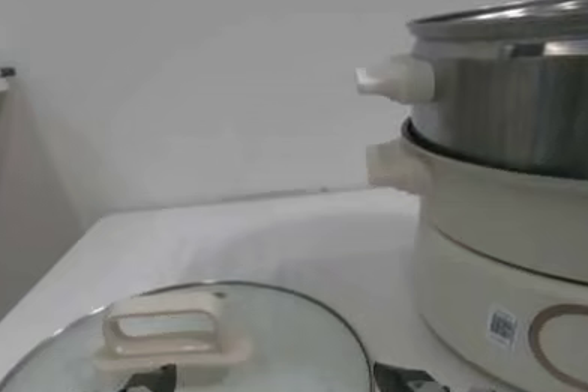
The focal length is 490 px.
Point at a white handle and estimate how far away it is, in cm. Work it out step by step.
Location: (401, 78)
Edge pixels: (357, 80), (434, 80)
Size in the image = 434 − 357 = 77 px
Actual size ≈ 4.6 cm
Distance = focal length × actual size / size in the image = 490 × 4.6 / 77 = 29.3 cm
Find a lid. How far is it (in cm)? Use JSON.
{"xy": [300, 377], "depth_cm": 35.0}
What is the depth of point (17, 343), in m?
0.440
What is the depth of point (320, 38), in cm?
61.8
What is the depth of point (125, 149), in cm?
69.8
